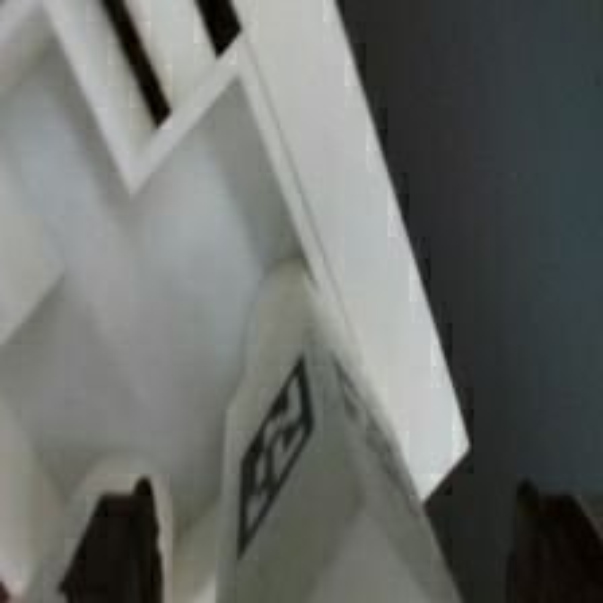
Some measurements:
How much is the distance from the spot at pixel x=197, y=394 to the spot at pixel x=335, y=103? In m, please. approximately 0.072 m
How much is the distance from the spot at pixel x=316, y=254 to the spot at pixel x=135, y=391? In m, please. approximately 0.069 m
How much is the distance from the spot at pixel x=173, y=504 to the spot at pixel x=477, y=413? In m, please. approximately 0.112 m
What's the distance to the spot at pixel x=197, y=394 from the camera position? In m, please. approximately 0.143 m
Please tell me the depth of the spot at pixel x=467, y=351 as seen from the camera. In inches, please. approximately 6.1 in
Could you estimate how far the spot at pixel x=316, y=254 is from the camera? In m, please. approximately 0.113 m
